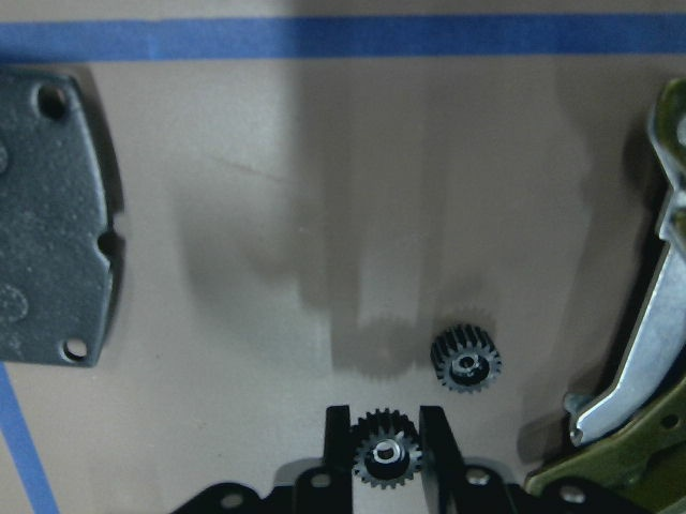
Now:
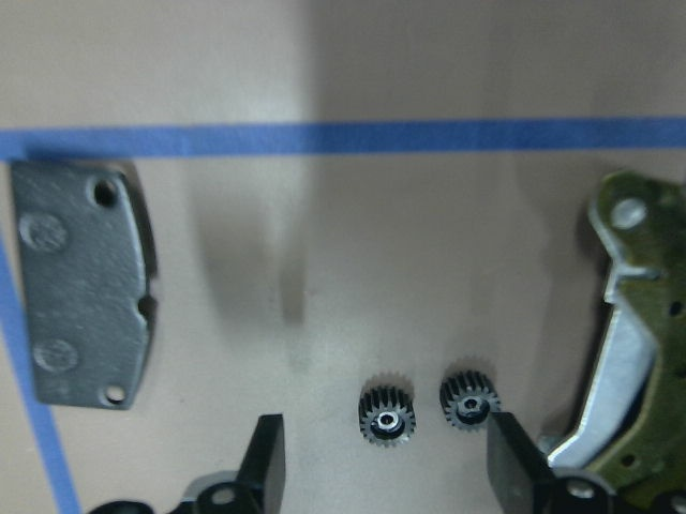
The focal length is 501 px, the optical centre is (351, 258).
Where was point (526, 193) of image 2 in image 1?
[566, 110]
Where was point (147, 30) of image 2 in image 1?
out of view
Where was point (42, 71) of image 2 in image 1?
out of view
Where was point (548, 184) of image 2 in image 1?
[592, 99]
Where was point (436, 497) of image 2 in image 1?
hidden
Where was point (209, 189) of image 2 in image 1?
[183, 100]
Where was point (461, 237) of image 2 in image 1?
[486, 164]
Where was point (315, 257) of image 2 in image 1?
[312, 188]
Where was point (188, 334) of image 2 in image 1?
[163, 280]
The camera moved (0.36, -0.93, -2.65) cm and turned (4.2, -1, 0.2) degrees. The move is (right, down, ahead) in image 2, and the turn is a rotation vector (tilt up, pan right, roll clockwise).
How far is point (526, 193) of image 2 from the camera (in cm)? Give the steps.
Same point in image 1: (566, 110)
Lens distortion: small
Corrected for the turn = (566, 110) rotated by (-4.2, 1, -0.2) degrees = (572, 147)
Shift in x = 572 − 526 = 46 px
Pixels from centre = 572 − 351 = 221 px
Depth = (focal length × move right − pixels from centre × move ahead) ÷ shift = (501 × 0.36 − 221 × (-2.65)) ÷ 46 = (180.36 − (-585.65)) ÷ 46 = 766.01 ÷ 46 = 16.7 cm
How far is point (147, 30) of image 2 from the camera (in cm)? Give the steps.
Same point in image 1: out of view, so can't triangulate
Estimated depth ≈ 14.3 cm
